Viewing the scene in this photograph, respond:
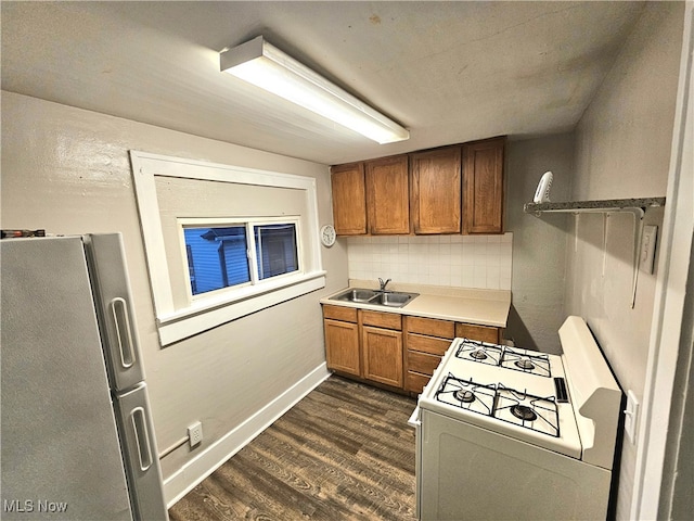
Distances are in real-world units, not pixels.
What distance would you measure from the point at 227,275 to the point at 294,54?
1620 millimetres

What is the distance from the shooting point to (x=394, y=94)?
1.35 meters

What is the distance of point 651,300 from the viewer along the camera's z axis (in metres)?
0.74

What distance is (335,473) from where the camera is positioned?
6.14 ft

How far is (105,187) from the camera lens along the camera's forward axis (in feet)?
4.66

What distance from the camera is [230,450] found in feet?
6.81

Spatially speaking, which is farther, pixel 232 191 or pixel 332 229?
pixel 332 229

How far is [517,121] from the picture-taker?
72.1 inches

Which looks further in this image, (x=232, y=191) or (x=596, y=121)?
(x=232, y=191)

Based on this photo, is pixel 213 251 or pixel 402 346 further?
pixel 402 346

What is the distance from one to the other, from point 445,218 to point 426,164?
1.69 feet

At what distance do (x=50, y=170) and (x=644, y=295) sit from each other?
7.47 ft

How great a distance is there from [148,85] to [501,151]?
2.30 meters

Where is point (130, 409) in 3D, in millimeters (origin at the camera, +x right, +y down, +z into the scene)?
(-695, 479, 894)

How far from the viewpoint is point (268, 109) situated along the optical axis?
1.45m

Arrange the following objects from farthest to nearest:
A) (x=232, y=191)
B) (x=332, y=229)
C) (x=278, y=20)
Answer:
1. (x=332, y=229)
2. (x=232, y=191)
3. (x=278, y=20)

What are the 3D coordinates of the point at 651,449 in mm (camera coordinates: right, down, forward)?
(739, 460, 676)

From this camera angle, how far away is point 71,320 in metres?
0.74

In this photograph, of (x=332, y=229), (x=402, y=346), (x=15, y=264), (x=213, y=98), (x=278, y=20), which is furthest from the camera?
(x=332, y=229)

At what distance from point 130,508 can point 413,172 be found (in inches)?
105

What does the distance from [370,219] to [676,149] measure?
7.66 feet

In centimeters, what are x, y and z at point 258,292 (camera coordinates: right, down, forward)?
(-72, 26, 225)

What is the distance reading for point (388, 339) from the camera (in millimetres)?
2631
